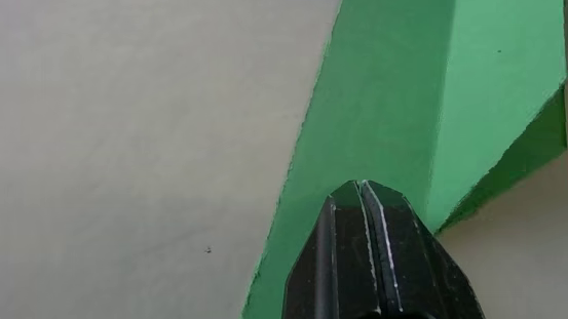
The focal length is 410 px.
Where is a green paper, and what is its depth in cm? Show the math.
Pixel: (437, 104)
Endpoints: (304, 123), (506, 188)
Span in pixels = √((506 - 304)² + (188 - 123)²) = 212 px
Physical span ≈ 5.6 cm
Distance from the camera = focal length × physical span / span in pixels = 410 × 5.6 / 212 = 10.8 cm
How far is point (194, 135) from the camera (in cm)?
10.4
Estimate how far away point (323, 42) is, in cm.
12.5
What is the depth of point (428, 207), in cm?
10.3
